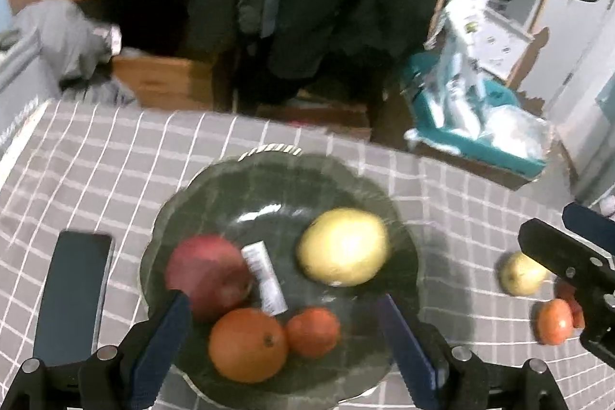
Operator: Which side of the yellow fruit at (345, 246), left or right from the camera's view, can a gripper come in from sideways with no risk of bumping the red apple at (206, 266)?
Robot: right
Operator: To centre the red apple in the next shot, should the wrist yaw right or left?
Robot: left
